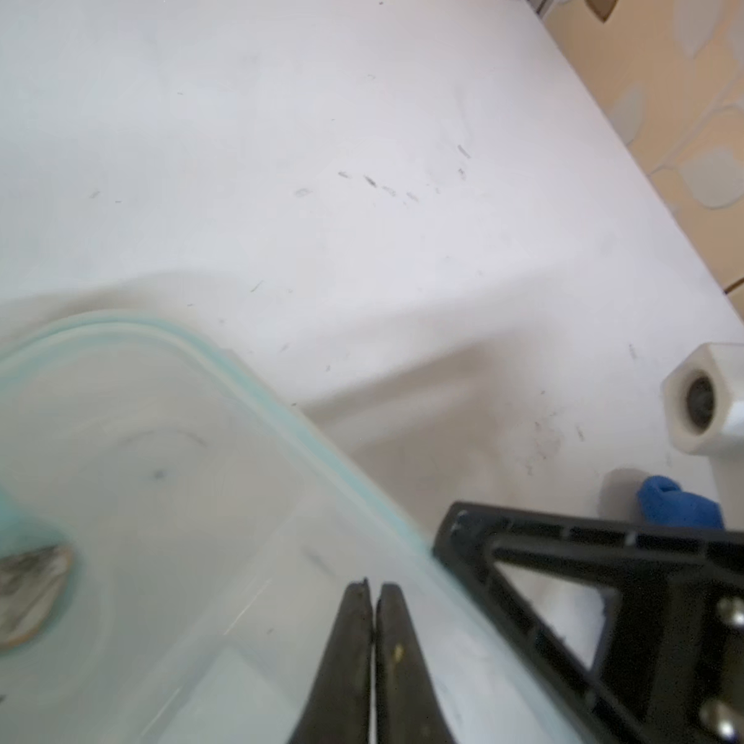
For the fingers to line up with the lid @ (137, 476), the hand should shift 9.3 cm to the left.
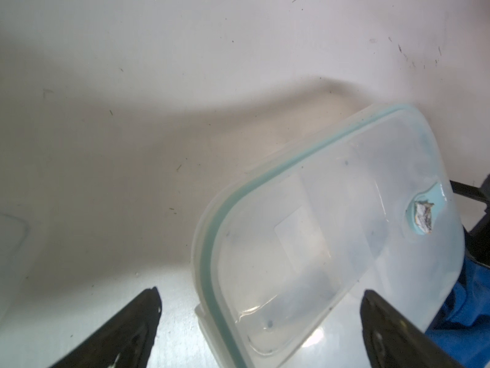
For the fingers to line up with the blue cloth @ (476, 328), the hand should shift 25.0 cm to the right.
